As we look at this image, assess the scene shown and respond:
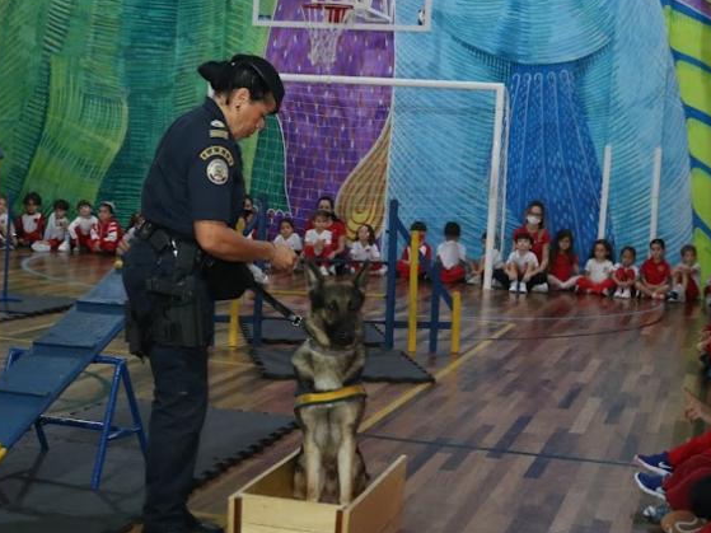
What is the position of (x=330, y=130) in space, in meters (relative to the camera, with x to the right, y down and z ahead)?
(-0.37, -1.97, 17.94)

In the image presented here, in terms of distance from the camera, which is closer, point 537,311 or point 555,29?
point 537,311

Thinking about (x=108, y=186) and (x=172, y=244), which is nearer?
(x=172, y=244)

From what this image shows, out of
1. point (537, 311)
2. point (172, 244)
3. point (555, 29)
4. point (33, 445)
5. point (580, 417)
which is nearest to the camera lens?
point (172, 244)

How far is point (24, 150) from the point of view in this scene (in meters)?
19.3

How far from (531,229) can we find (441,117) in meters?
2.15

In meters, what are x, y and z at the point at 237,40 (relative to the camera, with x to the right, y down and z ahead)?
(-1.75, -3.36, 18.48)

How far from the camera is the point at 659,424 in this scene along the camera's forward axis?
8321 mm

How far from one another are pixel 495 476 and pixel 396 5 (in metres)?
11.7

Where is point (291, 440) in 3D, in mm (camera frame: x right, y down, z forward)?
(-376, 1033, 7352)

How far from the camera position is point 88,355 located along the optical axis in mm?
6277

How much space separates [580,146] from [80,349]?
1170 centimetres

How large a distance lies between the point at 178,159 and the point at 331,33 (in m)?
12.2

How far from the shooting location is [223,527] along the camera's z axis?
5.61 m

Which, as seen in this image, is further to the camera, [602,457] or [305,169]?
[305,169]

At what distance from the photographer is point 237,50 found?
18.5 metres

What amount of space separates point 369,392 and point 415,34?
31.9 feet

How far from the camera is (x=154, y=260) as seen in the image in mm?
5044

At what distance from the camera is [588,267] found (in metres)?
16.4

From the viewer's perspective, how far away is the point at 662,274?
52.1 feet

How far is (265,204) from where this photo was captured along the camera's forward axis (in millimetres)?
10174

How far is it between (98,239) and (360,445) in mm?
11678

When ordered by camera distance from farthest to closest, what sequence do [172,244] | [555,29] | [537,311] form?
[555,29], [537,311], [172,244]
